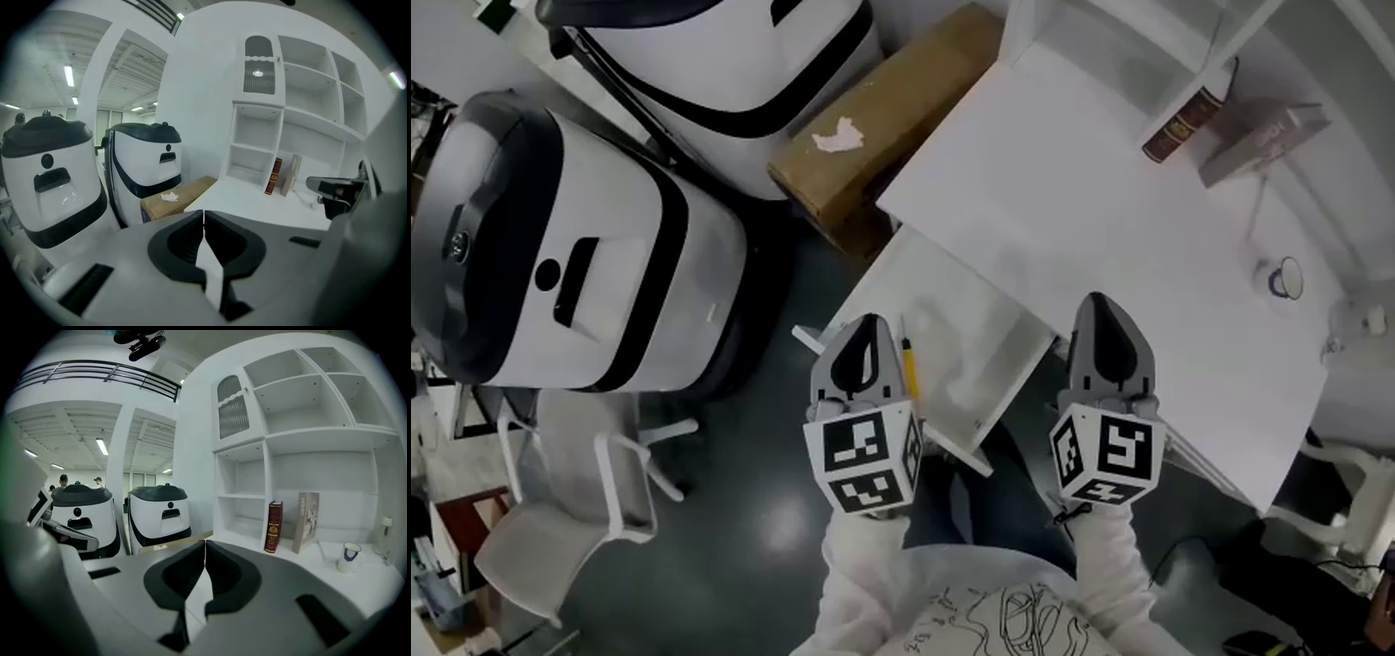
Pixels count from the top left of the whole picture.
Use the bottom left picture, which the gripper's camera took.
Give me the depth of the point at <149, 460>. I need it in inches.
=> I'd say 166.9 inches.
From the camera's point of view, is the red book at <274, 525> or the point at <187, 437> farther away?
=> The point at <187, 437> is further.
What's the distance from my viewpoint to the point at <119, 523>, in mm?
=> Depth: 1038 millimeters.
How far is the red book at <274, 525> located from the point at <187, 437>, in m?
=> About 1.448 meters apart.
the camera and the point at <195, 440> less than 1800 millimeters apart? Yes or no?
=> Yes
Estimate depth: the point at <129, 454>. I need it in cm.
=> Depth: 324.6 centimeters.
